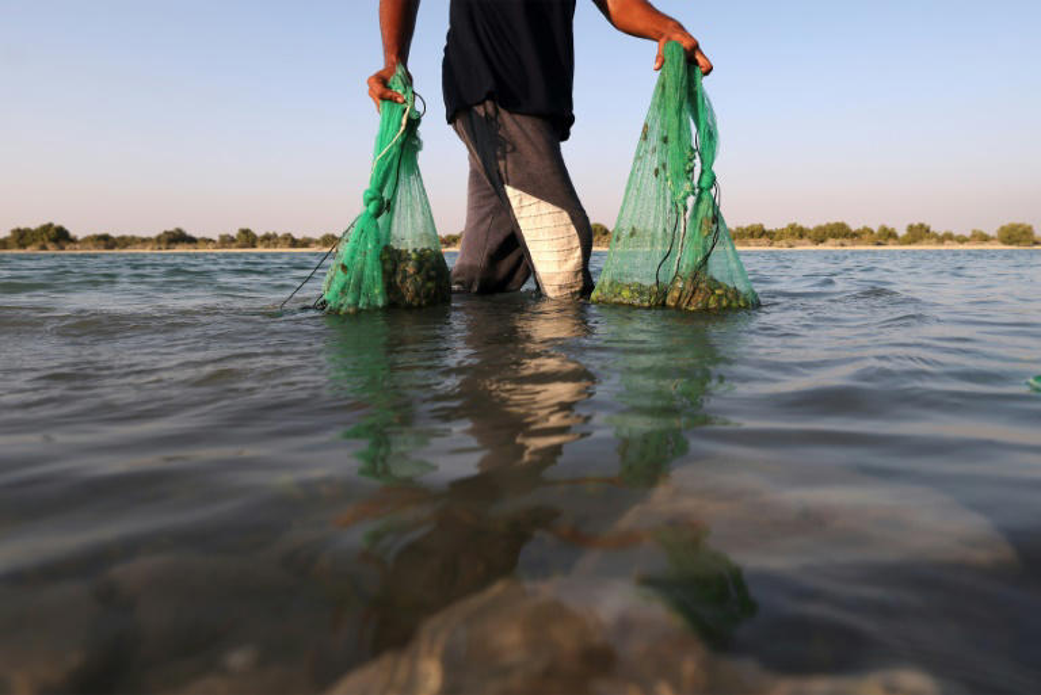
Q1. Let me know the length of the green mesh net sack @ x=666, y=210. In feet, please.
A1. 2.3

Q2. From the camera, how far is the green mesh net sack @ x=666, y=210, in feet?
A2. 6.4

